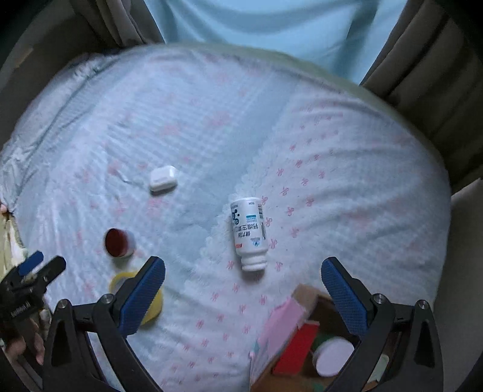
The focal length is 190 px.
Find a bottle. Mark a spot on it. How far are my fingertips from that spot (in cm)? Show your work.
Where the fingertips would meet: at (242, 256), depth ≈ 12.9 cm
Bottle: at (249, 234), depth ≈ 25.4 cm
Ahead = object depth - fingertip depth = 25.4 - 12.9 = 12.5 cm
Right of the fingertips ≈ 1.1 cm
Down from the fingertips ≈ 0.3 cm
Straight-line distance = √(ahead² + right² + down²) = √(12.5² + 1.1² + 0.3²) = 12.6 cm
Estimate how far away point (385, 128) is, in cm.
33.2
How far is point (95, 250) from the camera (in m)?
0.296
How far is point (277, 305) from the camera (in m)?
0.260
